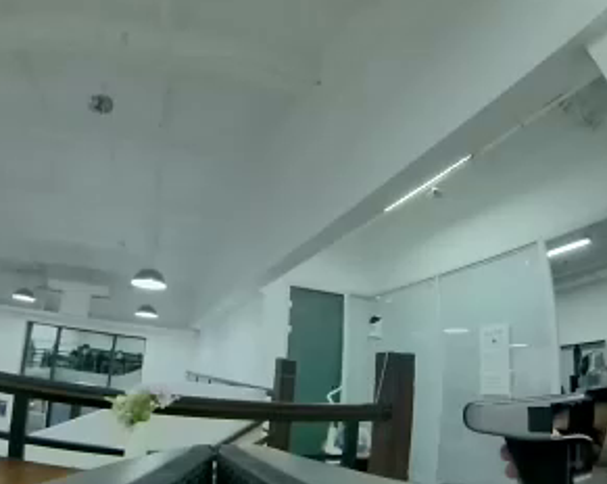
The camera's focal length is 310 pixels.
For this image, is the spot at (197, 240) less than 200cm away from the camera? no
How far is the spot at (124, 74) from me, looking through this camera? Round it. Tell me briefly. The distance between the lens and the spot at (124, 74) is 242cm.
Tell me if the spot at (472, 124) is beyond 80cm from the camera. yes
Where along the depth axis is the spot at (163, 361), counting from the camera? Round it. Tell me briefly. The estimated depth of the spot at (163, 361) from the camera is 627cm.
